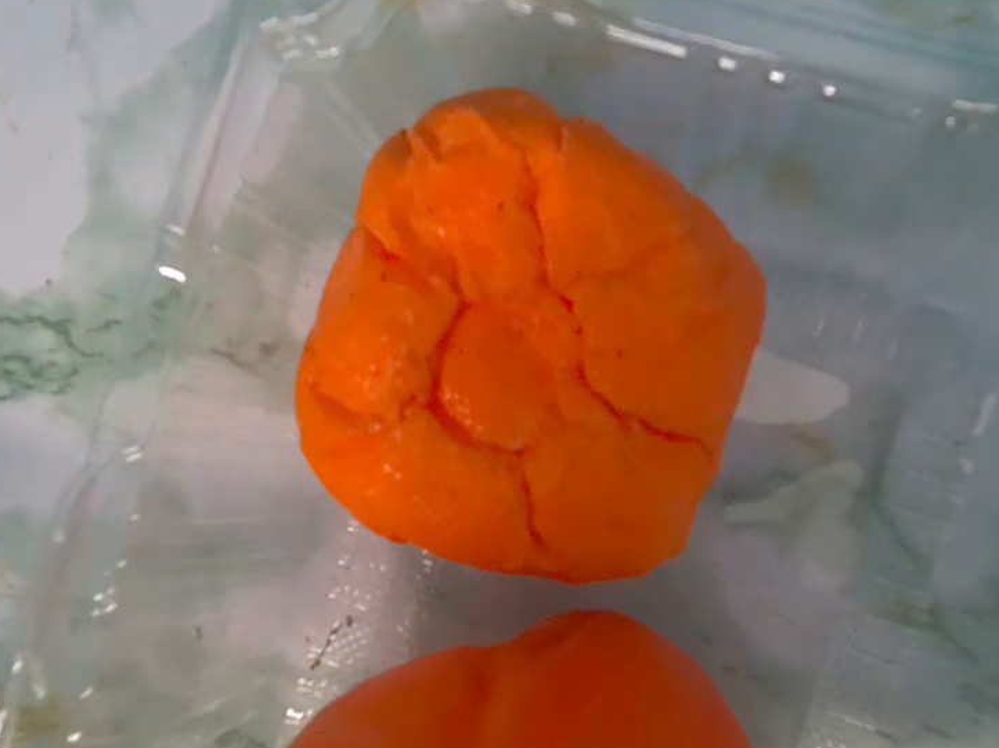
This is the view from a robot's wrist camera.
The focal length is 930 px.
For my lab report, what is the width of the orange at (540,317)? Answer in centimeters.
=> 5.6cm
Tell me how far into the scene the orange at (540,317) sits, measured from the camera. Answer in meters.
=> 0.118m
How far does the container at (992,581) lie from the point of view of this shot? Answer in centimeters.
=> 15.1cm
